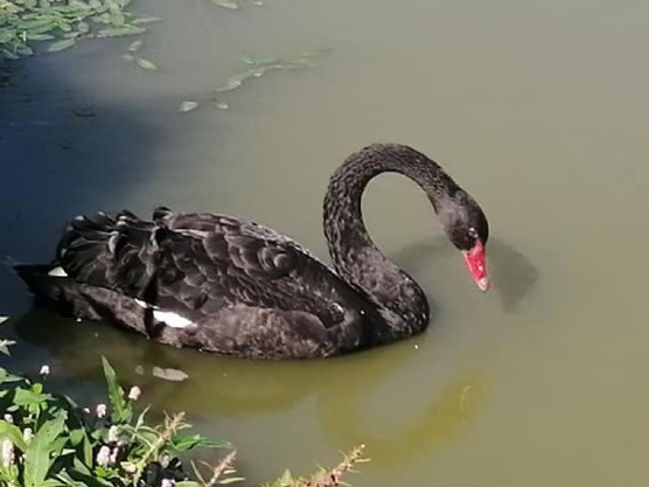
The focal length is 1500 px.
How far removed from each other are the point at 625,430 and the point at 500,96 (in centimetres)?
207

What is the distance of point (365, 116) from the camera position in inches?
235

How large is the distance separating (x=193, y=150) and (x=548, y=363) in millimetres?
1672

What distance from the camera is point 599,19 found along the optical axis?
265 inches

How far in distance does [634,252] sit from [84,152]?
6.67 ft

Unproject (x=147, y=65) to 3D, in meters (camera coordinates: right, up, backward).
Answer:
(-0.72, 0.73, -6.13)

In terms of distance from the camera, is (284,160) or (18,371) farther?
(284,160)

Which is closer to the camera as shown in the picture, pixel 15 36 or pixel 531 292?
pixel 531 292

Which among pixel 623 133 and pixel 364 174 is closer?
pixel 364 174

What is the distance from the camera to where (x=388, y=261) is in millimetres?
5020

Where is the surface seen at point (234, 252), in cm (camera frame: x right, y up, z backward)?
(-28, -3, -471)

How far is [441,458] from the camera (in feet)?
14.0

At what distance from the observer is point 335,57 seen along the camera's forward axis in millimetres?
6325

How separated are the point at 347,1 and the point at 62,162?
1859 mm

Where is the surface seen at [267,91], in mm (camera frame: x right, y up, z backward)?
(-227, 609, -6010)

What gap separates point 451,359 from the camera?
15.6ft

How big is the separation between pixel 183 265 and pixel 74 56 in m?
1.81

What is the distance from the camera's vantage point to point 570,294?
501cm

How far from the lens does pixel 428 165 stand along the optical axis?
16.4 feet

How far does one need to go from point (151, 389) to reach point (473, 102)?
2.17 meters

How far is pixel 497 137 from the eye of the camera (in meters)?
5.84
